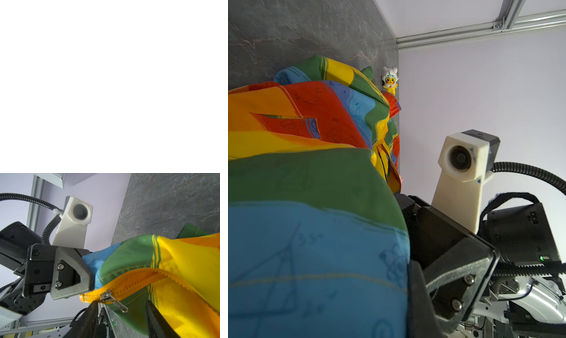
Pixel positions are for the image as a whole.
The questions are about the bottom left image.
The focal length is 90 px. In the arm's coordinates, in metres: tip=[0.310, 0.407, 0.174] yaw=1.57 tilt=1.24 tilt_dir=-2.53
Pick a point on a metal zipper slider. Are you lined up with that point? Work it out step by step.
Metal zipper slider: at (106, 296)
Where the gripper would land if lowered vertically: (120, 305)
Offset right in the image ≈ 0.004 m
Offset up in the image ≈ 0.008 m
Image right, in the arm's axes = (cos(yaw), sin(yaw)) = (cos(1.57), sin(1.57)) = (0.001, 1.000)
Image up, in the arm's axes = (-sin(yaw), cos(yaw)) = (-1.000, 0.001)
Move = offset right × image right + offset up × image up = 0.004 × (0.001, 1.000) + 0.008 × (-1.000, 0.001) = (-0.008, 0.004) m
Goal = tip + move = (0.310, 0.407) + (-0.008, 0.004) = (0.302, 0.411) m
Distance to move = √((-0.008)² + 0.004²) = 0.009 m
Lined up (within 0.02 m)? 0.009 < 0.02, so yes
